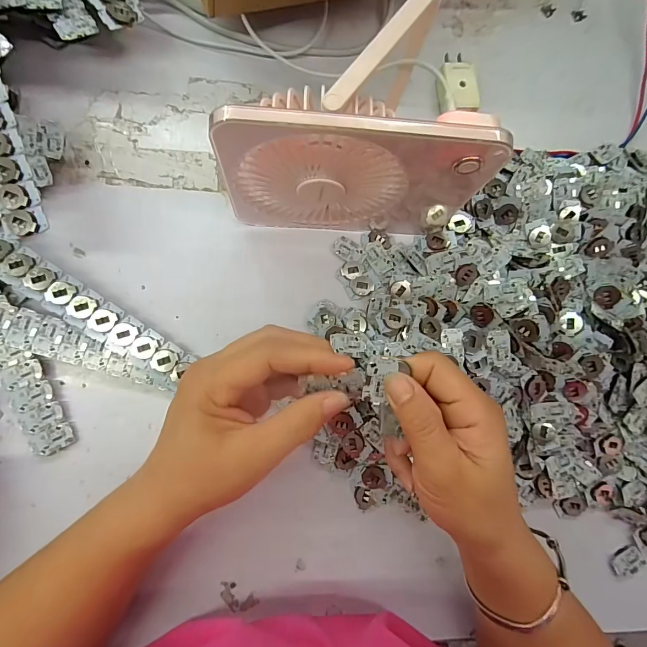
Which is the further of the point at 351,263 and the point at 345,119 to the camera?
the point at 351,263

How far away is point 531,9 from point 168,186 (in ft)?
1.373

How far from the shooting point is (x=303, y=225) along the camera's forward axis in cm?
31.8

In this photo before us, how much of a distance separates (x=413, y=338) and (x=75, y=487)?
0.948 ft

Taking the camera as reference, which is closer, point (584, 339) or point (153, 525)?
point (153, 525)

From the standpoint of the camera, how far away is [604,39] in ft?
1.241

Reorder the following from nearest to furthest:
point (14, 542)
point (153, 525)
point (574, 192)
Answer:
point (153, 525)
point (14, 542)
point (574, 192)

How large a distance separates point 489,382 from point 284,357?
19.3cm

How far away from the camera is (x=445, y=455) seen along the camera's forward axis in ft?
0.620

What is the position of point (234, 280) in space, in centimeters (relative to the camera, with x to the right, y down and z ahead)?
(-7.7, -3.7, 31.0)

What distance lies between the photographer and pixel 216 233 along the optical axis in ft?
1.021

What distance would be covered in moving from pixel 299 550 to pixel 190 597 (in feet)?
0.291

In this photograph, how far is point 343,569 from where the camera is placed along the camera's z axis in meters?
0.290

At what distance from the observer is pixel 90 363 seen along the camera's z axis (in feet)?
0.916

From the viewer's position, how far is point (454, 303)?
0.302 meters

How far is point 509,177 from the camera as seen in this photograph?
332mm

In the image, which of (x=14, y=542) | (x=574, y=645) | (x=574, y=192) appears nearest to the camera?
(x=574, y=645)

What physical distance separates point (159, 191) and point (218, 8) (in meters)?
0.159

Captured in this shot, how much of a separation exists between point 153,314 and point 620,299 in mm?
390

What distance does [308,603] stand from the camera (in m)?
0.284

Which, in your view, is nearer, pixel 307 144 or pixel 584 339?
pixel 307 144

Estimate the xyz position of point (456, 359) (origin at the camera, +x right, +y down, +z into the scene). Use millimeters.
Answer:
(108, 29, 290)

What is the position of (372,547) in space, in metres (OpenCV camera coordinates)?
(0.040, 0.182, 0.293)
